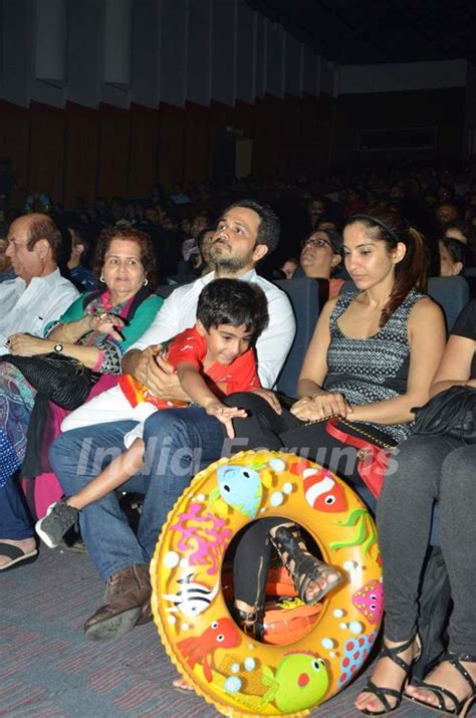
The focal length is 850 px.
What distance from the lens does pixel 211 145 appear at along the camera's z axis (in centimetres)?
1828

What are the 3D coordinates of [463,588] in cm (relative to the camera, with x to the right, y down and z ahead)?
(51, 52, 193)

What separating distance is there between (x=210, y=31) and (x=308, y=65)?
20.0 ft

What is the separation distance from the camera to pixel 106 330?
9.95 feet

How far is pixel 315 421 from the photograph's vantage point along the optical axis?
2385 mm

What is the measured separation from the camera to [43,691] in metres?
2.07

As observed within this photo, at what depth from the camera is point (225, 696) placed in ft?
6.04

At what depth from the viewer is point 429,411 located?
2119 mm

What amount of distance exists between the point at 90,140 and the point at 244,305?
13076 millimetres

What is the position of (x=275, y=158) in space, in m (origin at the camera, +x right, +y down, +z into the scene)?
(0.95, -5.04, 21.41)

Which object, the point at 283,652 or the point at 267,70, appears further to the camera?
the point at 267,70

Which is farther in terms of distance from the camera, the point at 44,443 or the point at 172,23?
the point at 172,23

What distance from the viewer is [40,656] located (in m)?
2.27

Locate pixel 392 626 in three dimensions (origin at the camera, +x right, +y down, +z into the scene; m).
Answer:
(0.36, 0.63, 2.01)

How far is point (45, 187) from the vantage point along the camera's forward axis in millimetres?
14203

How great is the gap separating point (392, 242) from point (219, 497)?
107cm

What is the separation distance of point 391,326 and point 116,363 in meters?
1.04

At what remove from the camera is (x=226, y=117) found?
18.7 meters

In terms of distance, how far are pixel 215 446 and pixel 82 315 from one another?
1099 mm

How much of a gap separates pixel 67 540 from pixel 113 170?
43.0 feet

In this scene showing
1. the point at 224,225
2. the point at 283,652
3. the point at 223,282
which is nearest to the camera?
the point at 283,652

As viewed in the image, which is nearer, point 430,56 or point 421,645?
point 421,645

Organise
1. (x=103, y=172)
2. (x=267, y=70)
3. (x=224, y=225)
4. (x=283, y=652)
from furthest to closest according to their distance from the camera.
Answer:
(x=267, y=70), (x=103, y=172), (x=224, y=225), (x=283, y=652)
